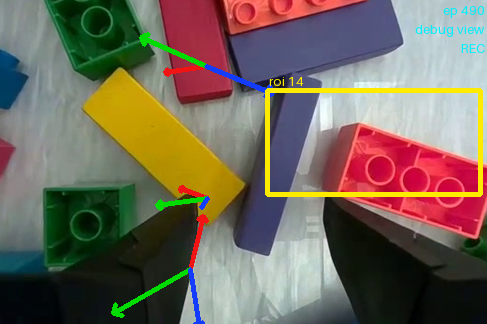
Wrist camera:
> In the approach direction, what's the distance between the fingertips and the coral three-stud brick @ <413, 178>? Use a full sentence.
The forward distance from the fingertips along the tool axis to the coral three-stud brick @ <413, 178> is 2.5 cm.
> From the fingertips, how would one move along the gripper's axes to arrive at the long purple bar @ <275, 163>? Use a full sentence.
Your fingertips get to the long purple bar @ <275, 163> if you move the hand 0.8 cm right, 0.8 cm up and 2.3 cm forward.
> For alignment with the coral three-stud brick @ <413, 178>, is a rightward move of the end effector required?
yes
